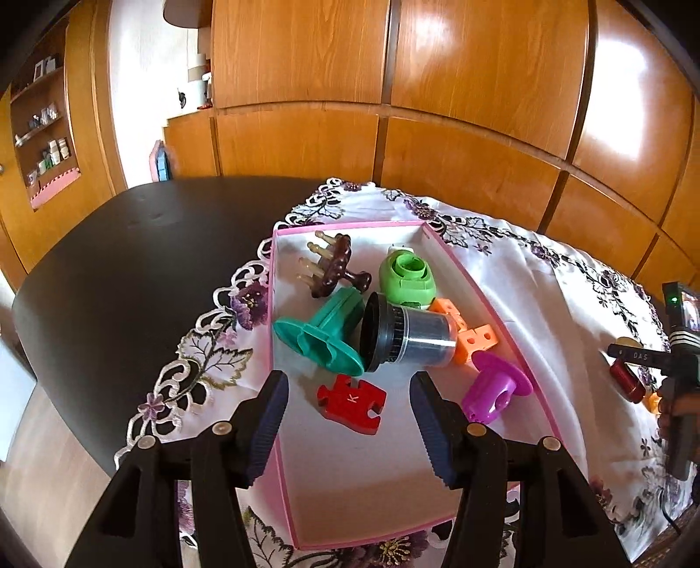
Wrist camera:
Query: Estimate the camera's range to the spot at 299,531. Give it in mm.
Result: Roughly 120mm from the viewpoint.
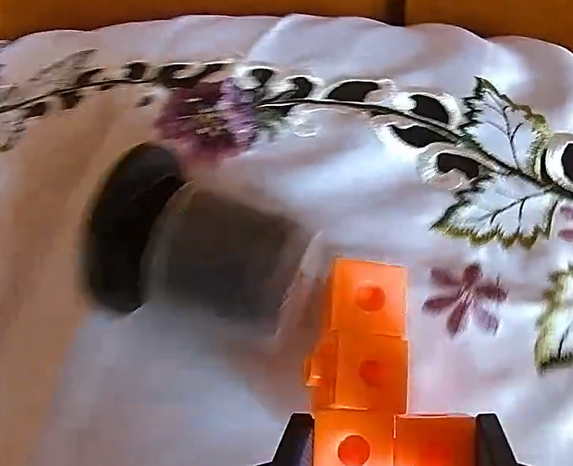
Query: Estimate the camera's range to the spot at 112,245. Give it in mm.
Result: Roughly 138mm from the viewpoint.
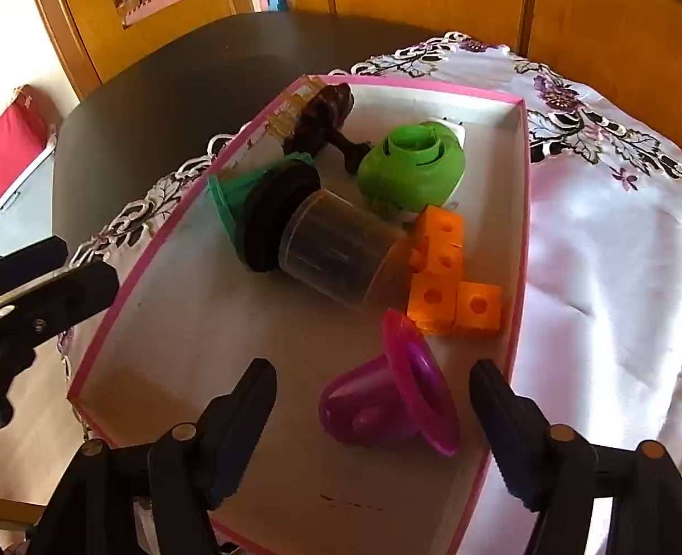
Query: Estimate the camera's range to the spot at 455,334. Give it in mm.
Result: Roughly 144mm from the viewpoint.
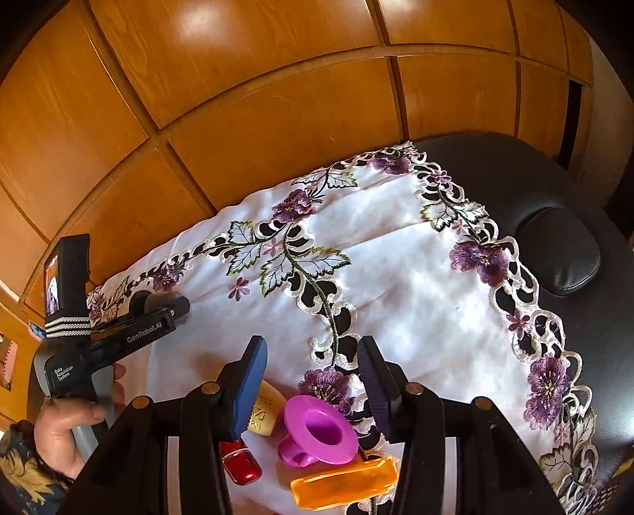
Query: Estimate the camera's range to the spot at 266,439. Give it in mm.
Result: Roughly 162mm from the viewpoint.
